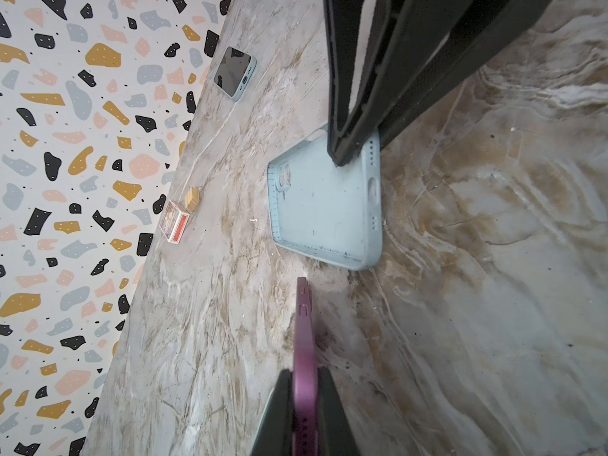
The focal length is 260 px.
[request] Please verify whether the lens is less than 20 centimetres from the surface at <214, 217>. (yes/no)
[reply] no
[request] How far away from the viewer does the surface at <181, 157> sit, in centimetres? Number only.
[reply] 61.0
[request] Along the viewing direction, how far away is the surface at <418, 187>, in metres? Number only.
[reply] 0.188
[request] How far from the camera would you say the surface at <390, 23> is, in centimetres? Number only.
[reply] 7.9
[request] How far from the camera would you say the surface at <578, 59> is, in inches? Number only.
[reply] 5.7
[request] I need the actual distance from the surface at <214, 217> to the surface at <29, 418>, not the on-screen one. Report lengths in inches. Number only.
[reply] 24.6
